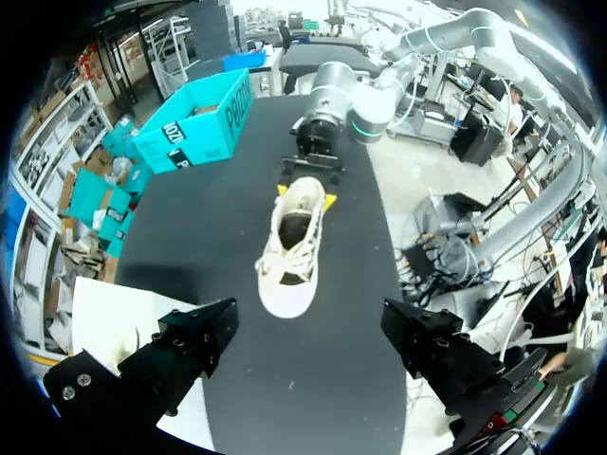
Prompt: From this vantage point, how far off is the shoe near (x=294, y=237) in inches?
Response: Roughly 12.4 in from the viewpoint.

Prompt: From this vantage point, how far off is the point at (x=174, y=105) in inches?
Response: Roughly 20.4 in from the viewpoint.

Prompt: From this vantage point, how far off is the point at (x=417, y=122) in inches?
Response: Roughly 61.3 in from the viewpoint.

